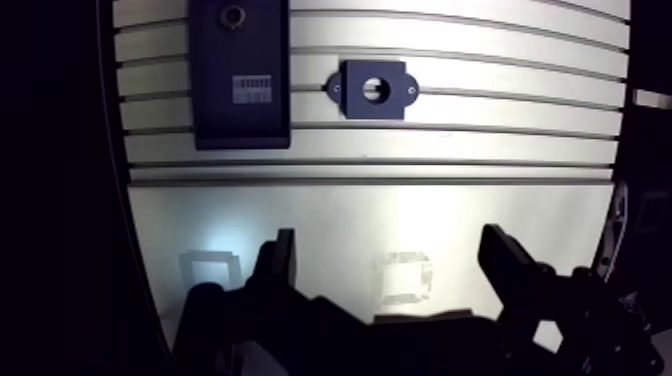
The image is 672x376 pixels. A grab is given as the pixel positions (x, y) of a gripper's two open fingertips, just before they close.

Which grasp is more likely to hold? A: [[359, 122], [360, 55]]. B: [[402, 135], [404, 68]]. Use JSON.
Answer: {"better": "A", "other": "finger_hits_object"}

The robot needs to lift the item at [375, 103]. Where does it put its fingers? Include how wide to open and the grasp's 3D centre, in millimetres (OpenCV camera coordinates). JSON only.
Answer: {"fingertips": [[375, 54], [375, 123]], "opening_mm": 90, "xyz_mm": [69, -131, 476]}

